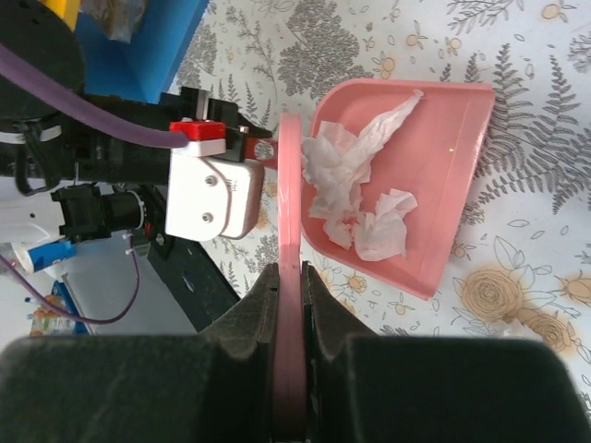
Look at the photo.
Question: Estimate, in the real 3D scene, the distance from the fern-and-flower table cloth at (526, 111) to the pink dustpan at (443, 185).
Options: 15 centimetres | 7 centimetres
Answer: 7 centimetres

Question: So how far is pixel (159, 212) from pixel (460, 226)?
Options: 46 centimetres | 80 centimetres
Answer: 46 centimetres

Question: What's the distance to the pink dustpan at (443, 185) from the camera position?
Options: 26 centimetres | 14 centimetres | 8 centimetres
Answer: 26 centimetres

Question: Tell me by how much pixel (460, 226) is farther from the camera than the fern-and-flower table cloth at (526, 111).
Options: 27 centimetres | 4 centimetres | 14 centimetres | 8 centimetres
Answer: 4 centimetres

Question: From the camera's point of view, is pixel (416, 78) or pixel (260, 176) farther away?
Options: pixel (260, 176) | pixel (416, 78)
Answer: pixel (416, 78)

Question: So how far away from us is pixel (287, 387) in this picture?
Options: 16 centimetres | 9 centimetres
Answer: 9 centimetres

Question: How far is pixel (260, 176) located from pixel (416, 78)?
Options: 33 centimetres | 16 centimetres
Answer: 16 centimetres

